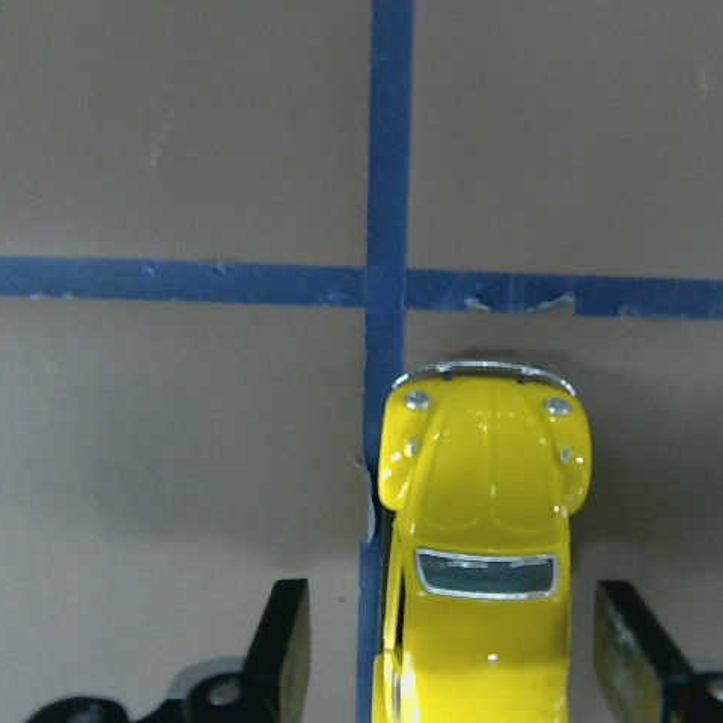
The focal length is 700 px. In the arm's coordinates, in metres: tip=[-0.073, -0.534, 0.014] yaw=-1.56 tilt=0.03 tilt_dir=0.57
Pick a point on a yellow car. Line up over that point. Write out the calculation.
Yellow car: pixel (484, 466)
Going straight down, the gripper lands at: (449, 614)
Gap right in the picture ≈ 0.007 m
Gap up in the picture ≈ 0.036 m
Picture right, in the arm's axes = (cos(yaw), sin(yaw)) = (cos(-1.56), sin(-1.56)) = (0.011, -1.000)
Picture up, in the arm's axes = (-sin(yaw), cos(yaw)) = (1.000, 0.011)
Move = gap right × picture right + gap up × picture up = 0.007 × (0.011, -1.000) + 0.036 × (1.000, 0.011) = (0.036, -0.007) m
Target = tip + move = (-0.073, -0.534) + (0.036, -0.007) = (-0.037, -0.541) m
Distance to move = √(0.036² + (-0.007)²) = 0.037 m
Already lined up (within 0.02 m)? 0.037 ≥ 0.02, so no
